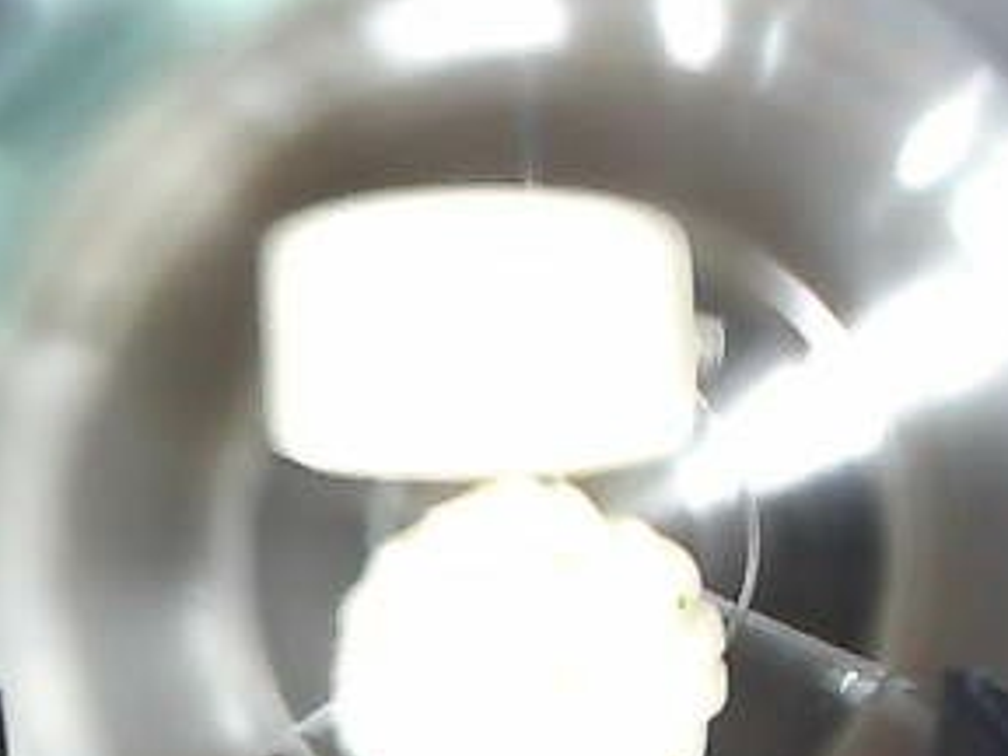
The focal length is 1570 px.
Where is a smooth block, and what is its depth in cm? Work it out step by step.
Position in the image: (477, 330)
Edge pixels: (260, 336), (698, 336)
Apparent size = 698 - 260 = 438 px
True size ≈ 6.3 cm
Depth = focal length * true size / apparent size = 1570 * 6.3 / 438 = 22.6 cm
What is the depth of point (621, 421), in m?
0.218
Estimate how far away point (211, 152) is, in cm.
21.4
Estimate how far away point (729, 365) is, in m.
0.242
